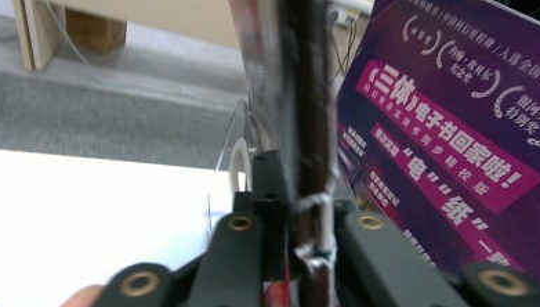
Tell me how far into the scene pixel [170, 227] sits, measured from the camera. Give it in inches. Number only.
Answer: 11.5
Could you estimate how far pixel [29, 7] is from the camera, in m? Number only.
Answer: 1.156
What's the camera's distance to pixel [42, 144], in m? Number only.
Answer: 1.054
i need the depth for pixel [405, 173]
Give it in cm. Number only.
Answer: 17.6
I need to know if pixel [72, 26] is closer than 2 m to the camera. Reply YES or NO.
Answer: YES
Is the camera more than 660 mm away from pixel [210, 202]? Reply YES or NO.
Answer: NO
